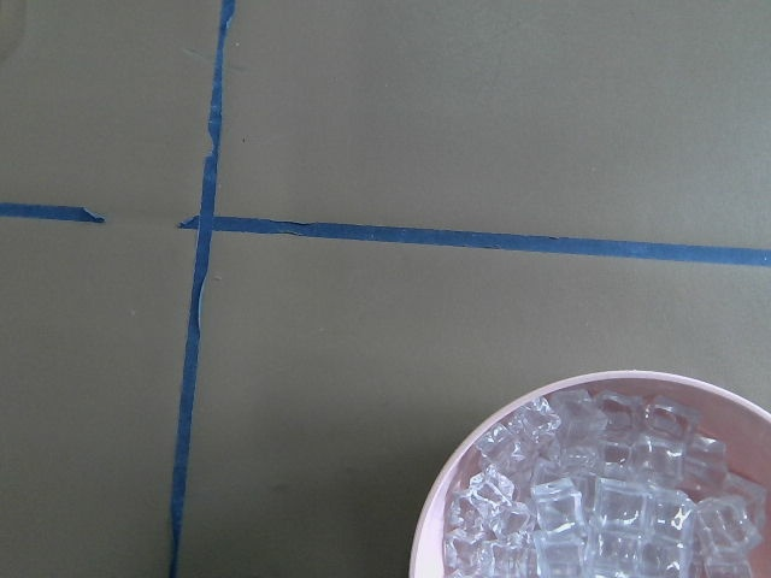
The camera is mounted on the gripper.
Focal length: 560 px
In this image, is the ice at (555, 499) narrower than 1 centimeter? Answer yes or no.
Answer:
No
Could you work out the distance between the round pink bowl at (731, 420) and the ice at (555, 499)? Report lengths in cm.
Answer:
About 9 centimeters.
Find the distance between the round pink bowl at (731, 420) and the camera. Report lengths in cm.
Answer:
Close to 27 centimeters.
